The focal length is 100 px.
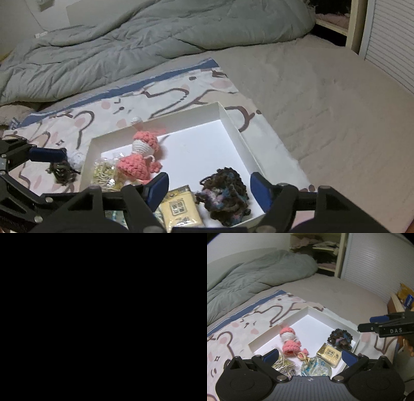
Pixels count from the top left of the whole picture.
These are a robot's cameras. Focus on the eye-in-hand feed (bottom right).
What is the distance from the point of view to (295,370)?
0.252 meters

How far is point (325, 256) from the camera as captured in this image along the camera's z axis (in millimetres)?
1070

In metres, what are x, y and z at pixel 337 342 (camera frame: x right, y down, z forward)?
(0.087, 0.049, 0.301)

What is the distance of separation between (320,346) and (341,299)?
1.500 feet

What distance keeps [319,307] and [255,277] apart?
559 millimetres

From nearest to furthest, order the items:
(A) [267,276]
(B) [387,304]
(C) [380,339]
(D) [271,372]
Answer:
(D) [271,372]
(C) [380,339]
(A) [267,276]
(B) [387,304]

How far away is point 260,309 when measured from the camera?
1.537 feet

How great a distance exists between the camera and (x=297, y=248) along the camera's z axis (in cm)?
102.8

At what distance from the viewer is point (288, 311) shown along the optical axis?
0.472 m

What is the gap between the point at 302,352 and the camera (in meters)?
0.291

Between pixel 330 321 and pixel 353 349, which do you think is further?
pixel 330 321

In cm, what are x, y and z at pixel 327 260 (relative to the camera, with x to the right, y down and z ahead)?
(23.6, -91.1, 105.4)

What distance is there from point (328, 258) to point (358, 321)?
1071mm

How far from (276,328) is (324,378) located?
1.047 ft

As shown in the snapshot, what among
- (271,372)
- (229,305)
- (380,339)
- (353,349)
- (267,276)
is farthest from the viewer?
(267,276)

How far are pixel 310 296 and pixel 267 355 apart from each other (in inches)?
23.51

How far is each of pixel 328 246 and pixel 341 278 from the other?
0.449m

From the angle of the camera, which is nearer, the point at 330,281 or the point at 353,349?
the point at 353,349

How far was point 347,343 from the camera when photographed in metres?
0.290

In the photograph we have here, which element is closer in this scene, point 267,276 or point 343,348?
point 343,348

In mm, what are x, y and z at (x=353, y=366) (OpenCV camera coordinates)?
(38, 34, 73)

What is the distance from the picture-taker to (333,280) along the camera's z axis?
0.901 meters

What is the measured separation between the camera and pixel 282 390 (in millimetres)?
48
